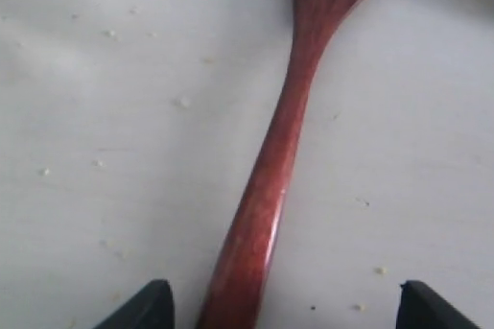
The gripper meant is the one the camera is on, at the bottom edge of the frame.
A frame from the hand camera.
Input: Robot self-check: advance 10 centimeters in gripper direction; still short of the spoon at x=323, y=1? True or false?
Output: False
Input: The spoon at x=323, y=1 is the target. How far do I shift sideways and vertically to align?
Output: 1.3 centimeters right, 7.5 centimeters up
